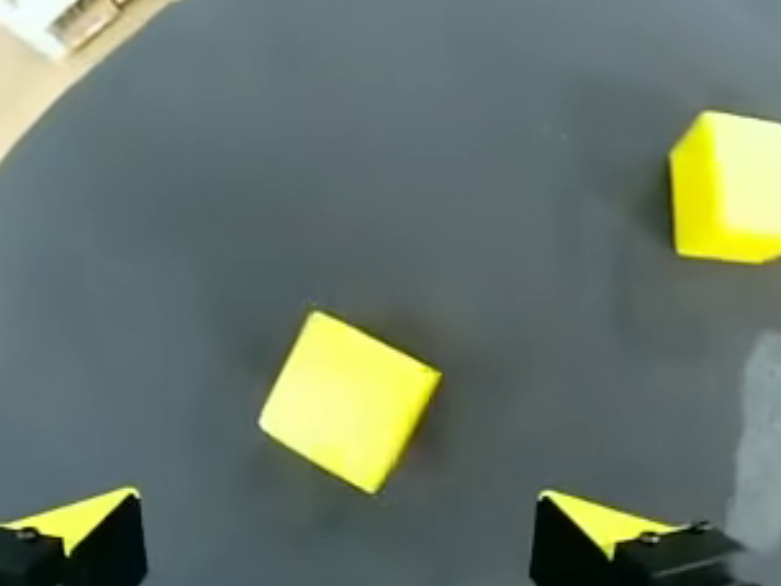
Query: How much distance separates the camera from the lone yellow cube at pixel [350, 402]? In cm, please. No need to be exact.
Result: 12
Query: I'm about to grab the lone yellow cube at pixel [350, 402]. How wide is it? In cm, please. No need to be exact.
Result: 3
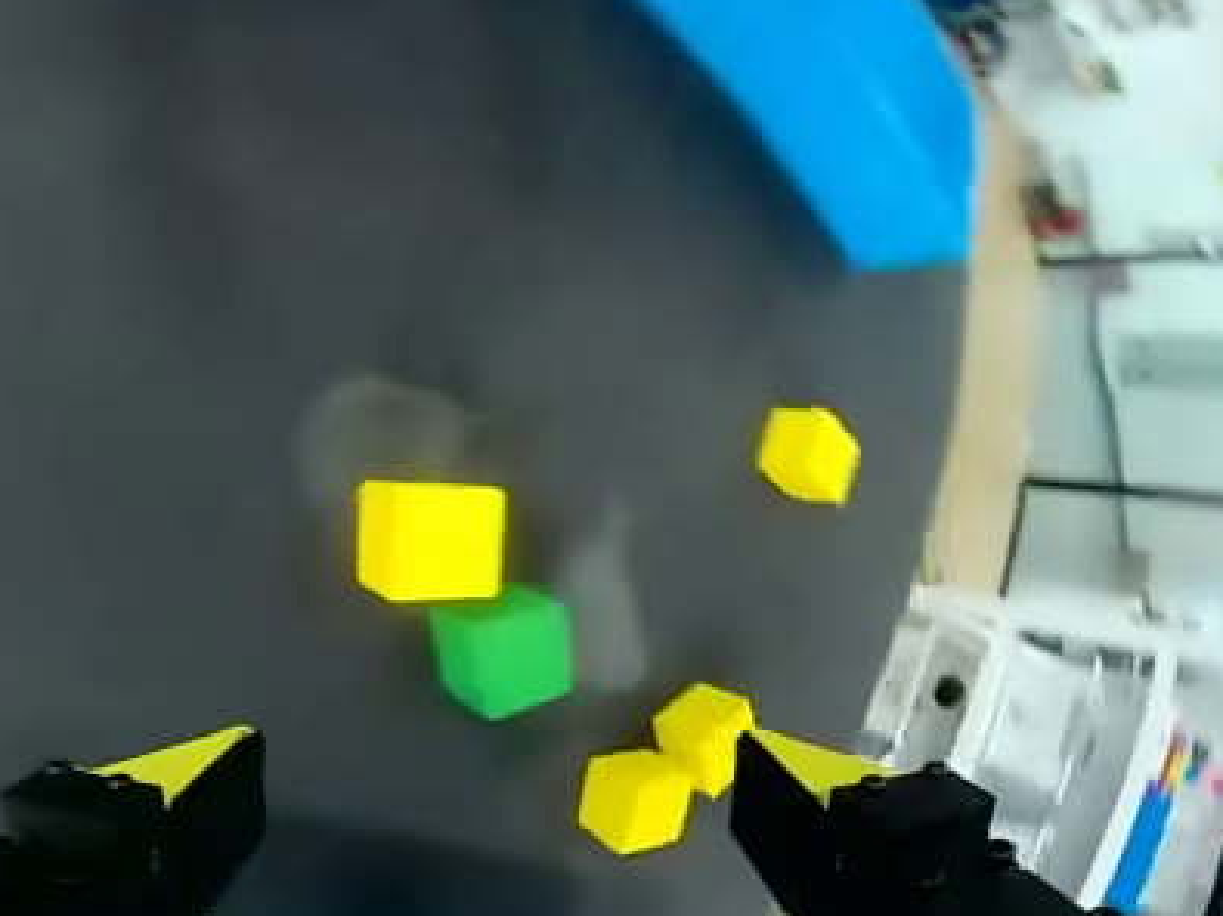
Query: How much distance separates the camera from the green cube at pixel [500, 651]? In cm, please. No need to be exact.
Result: 17
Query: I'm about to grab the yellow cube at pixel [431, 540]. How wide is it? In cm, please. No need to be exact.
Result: 4
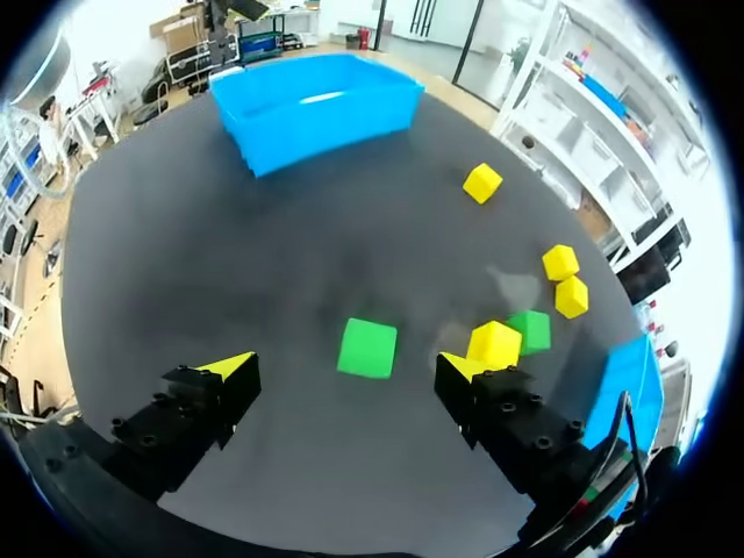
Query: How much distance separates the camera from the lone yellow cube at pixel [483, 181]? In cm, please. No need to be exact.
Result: 22
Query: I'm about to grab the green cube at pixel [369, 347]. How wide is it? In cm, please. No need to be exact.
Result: 3
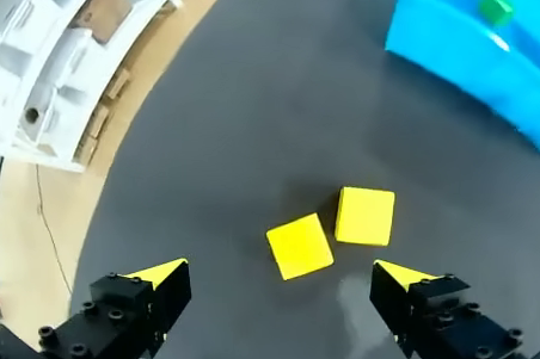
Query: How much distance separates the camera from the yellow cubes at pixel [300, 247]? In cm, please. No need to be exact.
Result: 14
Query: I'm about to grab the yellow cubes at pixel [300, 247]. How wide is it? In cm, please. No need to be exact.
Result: 3
